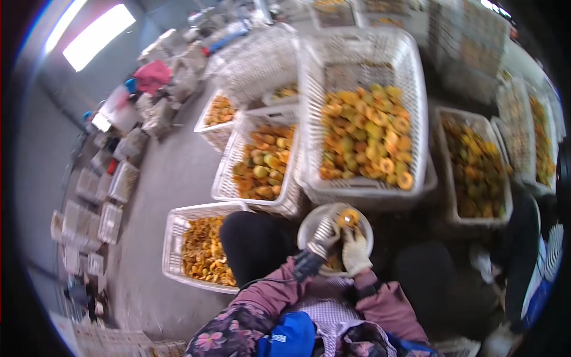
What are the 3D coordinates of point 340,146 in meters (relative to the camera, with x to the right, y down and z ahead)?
(0.179, -0.135, 0.665)

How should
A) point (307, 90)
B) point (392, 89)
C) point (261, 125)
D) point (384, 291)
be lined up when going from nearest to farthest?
point (384, 291) < point (307, 90) < point (392, 89) < point (261, 125)

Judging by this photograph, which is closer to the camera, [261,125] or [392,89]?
[392,89]

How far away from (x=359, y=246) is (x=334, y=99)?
552 millimetres

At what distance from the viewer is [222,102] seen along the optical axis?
3.655ft

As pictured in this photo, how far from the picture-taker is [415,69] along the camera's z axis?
0.363 meters

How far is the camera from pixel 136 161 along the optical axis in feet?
6.082

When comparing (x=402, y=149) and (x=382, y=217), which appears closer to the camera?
(x=402, y=149)

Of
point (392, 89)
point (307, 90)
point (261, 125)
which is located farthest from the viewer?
point (261, 125)

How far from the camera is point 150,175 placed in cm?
159.0

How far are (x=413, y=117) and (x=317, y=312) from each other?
0.601 metres

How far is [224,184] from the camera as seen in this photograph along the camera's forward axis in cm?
81.4

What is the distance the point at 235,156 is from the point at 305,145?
0.480m

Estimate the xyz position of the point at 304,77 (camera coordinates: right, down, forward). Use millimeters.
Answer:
(33, -314, 478)

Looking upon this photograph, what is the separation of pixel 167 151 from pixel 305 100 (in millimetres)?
1868

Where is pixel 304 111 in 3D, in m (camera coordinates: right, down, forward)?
(0.032, -0.208, 0.502)

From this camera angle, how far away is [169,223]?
768mm

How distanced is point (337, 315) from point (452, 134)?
0.854 meters

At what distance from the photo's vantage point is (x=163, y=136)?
1.789 metres

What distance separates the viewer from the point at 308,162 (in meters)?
0.544

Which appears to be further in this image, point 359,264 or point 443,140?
point 443,140

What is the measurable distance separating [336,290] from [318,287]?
0.050 metres

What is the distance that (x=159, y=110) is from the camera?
6.710 ft
